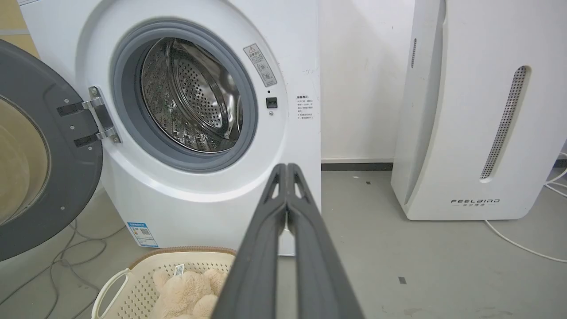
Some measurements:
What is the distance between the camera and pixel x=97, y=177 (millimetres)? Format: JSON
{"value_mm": 509}
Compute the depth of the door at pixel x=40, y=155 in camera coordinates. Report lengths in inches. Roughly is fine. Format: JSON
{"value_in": 17}
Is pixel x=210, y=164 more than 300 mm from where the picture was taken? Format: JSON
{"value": true}
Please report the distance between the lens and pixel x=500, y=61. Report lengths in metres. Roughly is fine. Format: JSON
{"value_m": 0.46}
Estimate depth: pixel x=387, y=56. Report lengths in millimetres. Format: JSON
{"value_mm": 800}
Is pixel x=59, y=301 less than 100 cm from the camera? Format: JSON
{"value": true}
